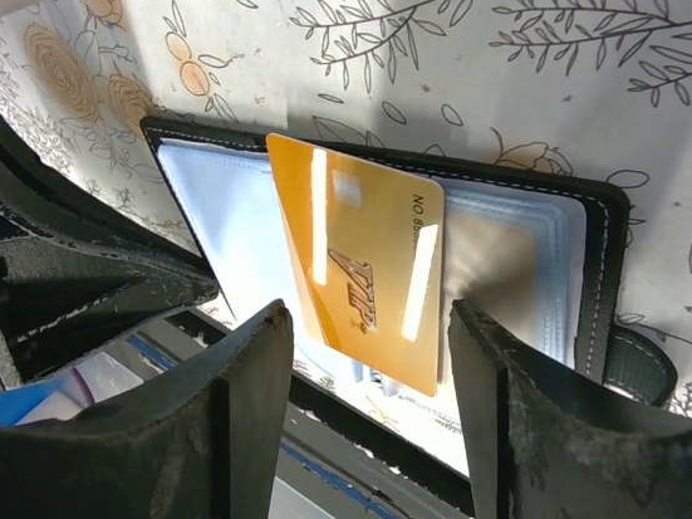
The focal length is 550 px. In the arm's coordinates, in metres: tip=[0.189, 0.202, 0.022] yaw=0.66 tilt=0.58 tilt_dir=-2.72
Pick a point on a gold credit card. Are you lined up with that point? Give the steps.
Gold credit card: at (363, 209)
Where the gripper would land: (394, 283)
Offset right in the picture ~ -0.011 m
Offset up in the picture ~ 0.022 m
Picture right, in the arm's axes = (cos(yaw), sin(yaw)) = (cos(0.66), sin(0.66)) = (0.790, 0.613)
Picture up, in the arm's axes = (-sin(yaw), cos(yaw)) = (-0.613, 0.790)
Move = offset right * picture right + offset up * picture up = -0.011 * (0.790, 0.613) + 0.022 * (-0.613, 0.790) = (-0.022, 0.011) m
New position = tip + move = (0.189, 0.202) + (-0.022, 0.011) = (0.167, 0.213) m
Distance to move = sqrt((-0.022)**2 + 0.011**2) = 0.025 m
Lined up (within 0.02 m)? 0.025 >= 0.02, so no
